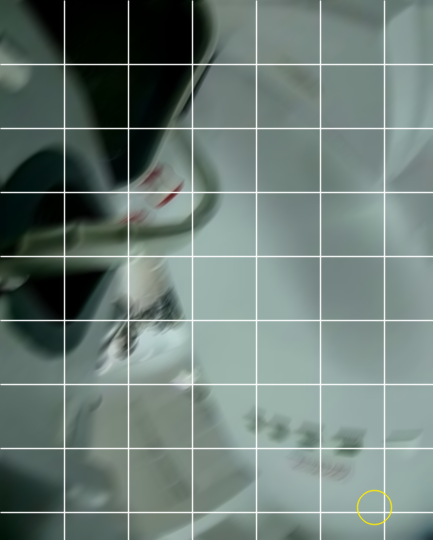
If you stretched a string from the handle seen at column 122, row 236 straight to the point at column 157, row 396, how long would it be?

241.7 inches.

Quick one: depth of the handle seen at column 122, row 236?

3.4 inches.

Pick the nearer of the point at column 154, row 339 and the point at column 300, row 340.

The point at column 300, row 340.

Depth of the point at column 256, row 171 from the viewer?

14.6 inches.

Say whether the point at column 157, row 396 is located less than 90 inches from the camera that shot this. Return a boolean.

False

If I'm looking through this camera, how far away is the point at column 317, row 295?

13.3 inches.

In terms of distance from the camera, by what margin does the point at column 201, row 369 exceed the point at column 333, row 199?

24.6 inches.

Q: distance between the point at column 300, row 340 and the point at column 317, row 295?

5.4 inches.

